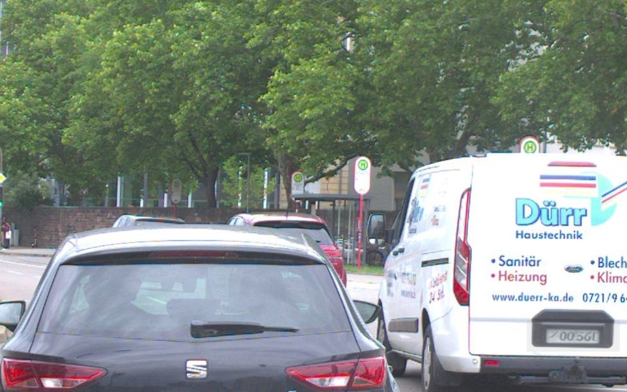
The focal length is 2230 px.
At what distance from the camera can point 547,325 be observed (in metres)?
16.4

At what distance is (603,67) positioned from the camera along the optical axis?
73.1 m

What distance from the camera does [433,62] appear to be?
75.6 m

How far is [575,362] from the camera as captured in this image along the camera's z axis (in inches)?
646

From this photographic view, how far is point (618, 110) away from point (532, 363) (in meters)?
54.7

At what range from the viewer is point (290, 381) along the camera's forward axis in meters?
8.23

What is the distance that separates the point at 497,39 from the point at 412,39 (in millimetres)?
2835

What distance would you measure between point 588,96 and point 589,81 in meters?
0.66

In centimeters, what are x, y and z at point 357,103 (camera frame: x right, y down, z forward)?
(155, -326, 7893)

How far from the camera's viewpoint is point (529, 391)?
1689 centimetres

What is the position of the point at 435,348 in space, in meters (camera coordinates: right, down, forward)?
(1.00, 1.24, 18.32)

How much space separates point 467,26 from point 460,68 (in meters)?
1.78

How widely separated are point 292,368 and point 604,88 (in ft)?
210

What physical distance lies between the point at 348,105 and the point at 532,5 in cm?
858

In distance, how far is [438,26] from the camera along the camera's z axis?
246 feet

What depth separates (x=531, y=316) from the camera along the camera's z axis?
53.6 feet

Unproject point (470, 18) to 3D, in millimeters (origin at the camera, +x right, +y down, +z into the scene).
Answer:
(5273, -5939, 75383)

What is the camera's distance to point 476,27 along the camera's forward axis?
75402 mm
